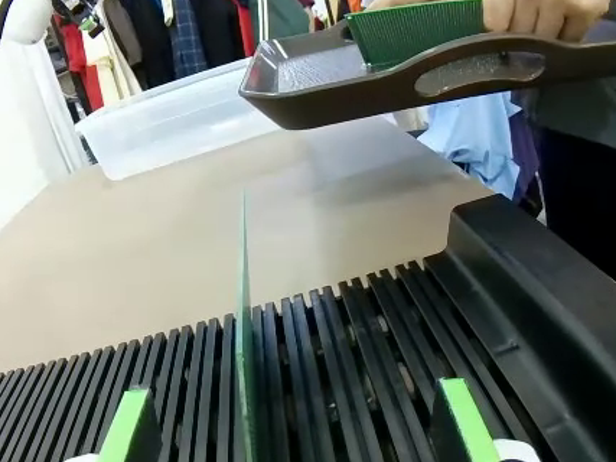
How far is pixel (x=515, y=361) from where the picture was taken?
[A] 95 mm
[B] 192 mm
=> [B] 192 mm
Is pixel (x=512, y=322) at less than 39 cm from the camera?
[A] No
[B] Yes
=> [B] Yes
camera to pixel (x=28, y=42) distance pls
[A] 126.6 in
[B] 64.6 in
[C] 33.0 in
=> [C] 33.0 in
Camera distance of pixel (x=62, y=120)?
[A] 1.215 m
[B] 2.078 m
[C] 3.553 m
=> [B] 2.078 m
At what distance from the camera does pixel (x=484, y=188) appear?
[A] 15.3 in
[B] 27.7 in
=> [A] 15.3 in
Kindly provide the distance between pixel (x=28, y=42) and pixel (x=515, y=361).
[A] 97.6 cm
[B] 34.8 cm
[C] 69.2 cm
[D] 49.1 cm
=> [A] 97.6 cm
